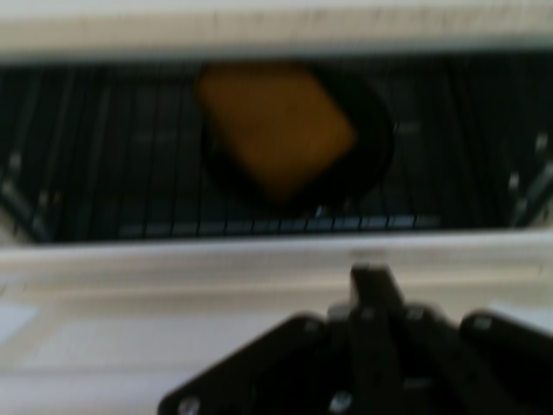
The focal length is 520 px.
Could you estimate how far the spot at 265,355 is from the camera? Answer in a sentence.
The distance from the camera to the spot at 265,355 comes out to 4.7in.
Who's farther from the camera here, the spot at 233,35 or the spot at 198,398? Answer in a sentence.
Ranking the spot at 233,35 and the spot at 198,398 by depth, the farther comes out as the spot at 233,35.
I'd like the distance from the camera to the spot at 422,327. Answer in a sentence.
In this image, the depth of the spot at 422,327 is roughly 5.1in.
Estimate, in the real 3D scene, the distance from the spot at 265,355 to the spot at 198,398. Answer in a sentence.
Measured in 3D, the distance from the spot at 265,355 to the spot at 198,398 is 0.8in.
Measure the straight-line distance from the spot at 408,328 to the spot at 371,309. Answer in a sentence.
The distance separating the spot at 408,328 and the spot at 371,309 is roughly 0.4in.
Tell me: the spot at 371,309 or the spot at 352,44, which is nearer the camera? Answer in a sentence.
Measured from the camera, the closer of the spot at 371,309 and the spot at 352,44 is the spot at 371,309.
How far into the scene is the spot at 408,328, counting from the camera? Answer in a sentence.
The distance between the lens and the spot at 408,328 is 5.1in.
